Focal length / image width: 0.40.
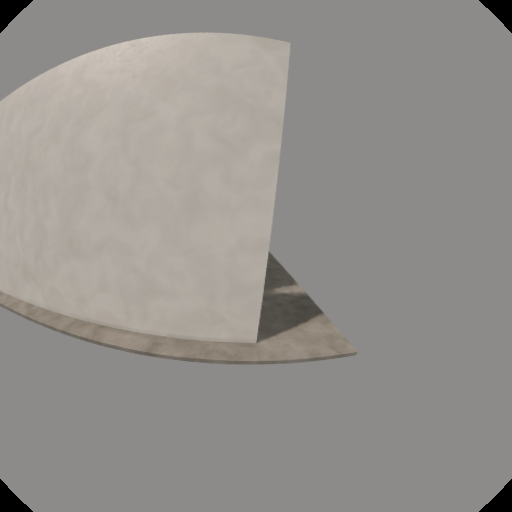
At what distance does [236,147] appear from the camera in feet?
5.28

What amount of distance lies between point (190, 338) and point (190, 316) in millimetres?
281

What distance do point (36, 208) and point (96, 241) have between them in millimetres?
1130

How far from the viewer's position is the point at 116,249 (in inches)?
65.48

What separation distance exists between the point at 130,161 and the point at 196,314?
5.300 ft

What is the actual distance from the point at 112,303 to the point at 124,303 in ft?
0.54

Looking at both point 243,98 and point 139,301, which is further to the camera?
point 139,301

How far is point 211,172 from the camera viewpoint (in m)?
1.64

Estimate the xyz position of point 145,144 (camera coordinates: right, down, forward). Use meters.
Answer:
(-1.005, -1.014, 1.479)

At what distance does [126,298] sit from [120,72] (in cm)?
247.1

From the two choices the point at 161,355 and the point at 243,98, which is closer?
the point at 243,98

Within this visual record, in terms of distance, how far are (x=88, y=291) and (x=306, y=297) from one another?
3.29 m

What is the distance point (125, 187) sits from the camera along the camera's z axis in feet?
5.07

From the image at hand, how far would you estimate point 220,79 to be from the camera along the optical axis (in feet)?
4.62

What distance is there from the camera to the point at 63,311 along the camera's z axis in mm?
1701

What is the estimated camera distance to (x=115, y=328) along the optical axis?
1839mm

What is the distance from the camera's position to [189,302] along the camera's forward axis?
1.89m

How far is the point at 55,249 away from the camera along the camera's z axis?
1532mm

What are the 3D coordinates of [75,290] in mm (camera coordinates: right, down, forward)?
(-2071, 396, 1677)

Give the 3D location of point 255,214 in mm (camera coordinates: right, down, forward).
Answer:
(-4, -365, 1774)

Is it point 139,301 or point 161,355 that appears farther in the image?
point 139,301
